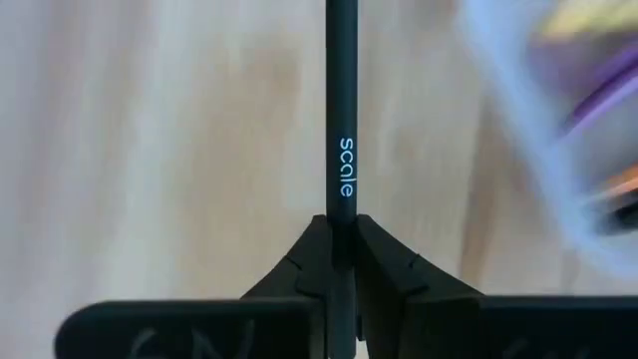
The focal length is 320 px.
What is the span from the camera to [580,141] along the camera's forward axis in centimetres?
13.9

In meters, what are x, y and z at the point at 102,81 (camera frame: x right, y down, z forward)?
(-0.124, -0.057, 0.183)

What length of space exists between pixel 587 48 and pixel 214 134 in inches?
6.94

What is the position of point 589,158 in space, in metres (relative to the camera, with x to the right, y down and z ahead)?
(0.117, -0.010, 0.138)

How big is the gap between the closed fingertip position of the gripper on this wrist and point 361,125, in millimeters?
66

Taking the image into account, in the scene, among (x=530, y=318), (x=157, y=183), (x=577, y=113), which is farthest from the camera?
(x=157, y=183)

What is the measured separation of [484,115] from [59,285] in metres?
0.247

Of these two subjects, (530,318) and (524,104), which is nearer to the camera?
(530,318)

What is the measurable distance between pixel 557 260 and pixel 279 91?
150 millimetres

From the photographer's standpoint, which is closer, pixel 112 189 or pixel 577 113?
pixel 577 113

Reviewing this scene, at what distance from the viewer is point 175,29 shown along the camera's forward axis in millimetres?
176

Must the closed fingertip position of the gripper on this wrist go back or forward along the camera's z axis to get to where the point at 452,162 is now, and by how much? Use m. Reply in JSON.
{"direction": "forward", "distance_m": 0.039}

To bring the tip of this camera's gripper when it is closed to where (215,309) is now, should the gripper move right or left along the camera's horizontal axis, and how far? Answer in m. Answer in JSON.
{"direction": "left", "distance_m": 0.021}

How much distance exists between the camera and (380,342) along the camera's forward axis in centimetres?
7.5

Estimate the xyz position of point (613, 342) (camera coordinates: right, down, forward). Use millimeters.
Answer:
(33, 18, 36)

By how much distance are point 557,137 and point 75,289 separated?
26.1 cm

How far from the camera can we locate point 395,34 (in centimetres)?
15.4

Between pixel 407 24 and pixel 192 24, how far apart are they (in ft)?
0.369

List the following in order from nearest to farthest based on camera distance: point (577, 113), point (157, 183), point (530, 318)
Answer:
point (530, 318) < point (577, 113) < point (157, 183)

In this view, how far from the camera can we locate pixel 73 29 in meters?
0.187

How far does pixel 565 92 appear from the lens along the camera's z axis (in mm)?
139

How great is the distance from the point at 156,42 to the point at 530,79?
190mm

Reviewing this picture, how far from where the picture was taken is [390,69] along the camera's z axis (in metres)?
0.154

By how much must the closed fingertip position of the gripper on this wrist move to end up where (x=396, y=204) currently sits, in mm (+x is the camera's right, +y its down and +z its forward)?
(26, -7, 43)

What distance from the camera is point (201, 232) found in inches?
6.70

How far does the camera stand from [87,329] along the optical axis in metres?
0.034

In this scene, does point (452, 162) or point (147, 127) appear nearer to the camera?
point (452, 162)
